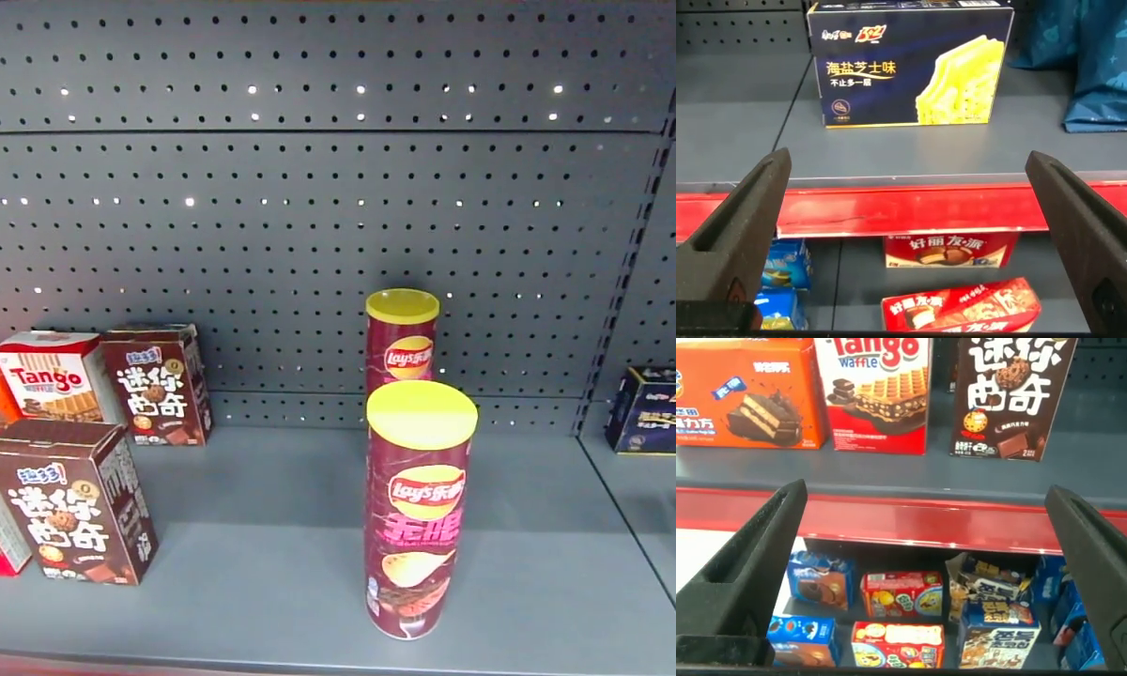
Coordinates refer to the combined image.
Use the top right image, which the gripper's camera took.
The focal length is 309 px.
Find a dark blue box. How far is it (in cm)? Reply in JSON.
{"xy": [909, 66], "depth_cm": 27.0}
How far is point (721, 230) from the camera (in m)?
0.081
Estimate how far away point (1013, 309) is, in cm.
47.5
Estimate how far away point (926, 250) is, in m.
0.626
